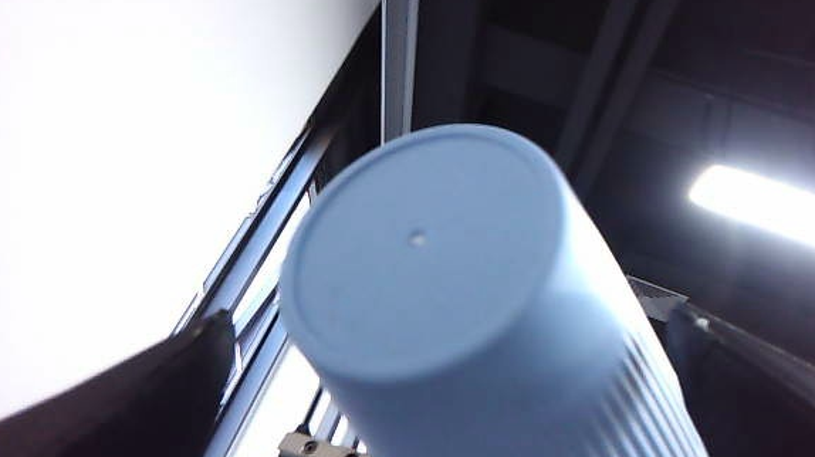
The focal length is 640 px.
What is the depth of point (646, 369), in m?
0.112
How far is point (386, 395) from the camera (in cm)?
9.8
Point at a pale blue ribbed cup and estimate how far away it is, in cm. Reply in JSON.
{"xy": [456, 281], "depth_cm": 10.2}
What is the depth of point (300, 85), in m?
1.483
